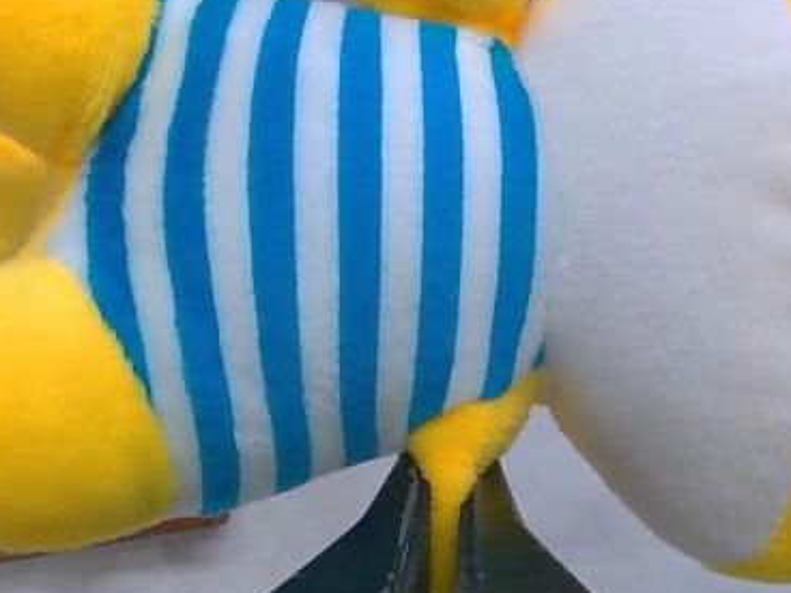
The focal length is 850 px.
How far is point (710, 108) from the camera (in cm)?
11.5
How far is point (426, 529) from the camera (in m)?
0.109
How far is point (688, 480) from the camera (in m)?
0.127
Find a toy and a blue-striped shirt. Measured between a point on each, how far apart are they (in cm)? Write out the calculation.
Toy: at (759, 196), depth ≈ 11.4 cm
Blue-striped shirt: at (301, 233), depth ≈ 11.0 cm
Difference in the image plane ≈ 6.1 cm
Depth difference = 11.4 - 11.0 = 0.4 cm
Total distance = √(difference in the image plane² + depth difference²) = √(6.1² + 0.4²) = 6.1 cm
